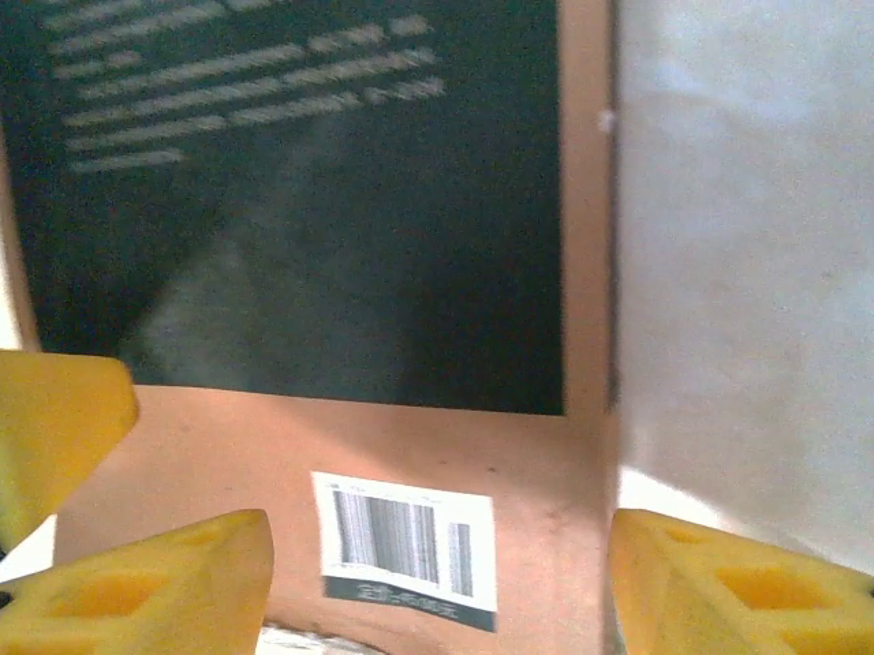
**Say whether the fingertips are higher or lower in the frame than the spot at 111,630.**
higher

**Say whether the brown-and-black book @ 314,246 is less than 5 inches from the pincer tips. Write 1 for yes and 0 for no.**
1

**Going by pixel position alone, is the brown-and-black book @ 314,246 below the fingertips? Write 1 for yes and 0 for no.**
0

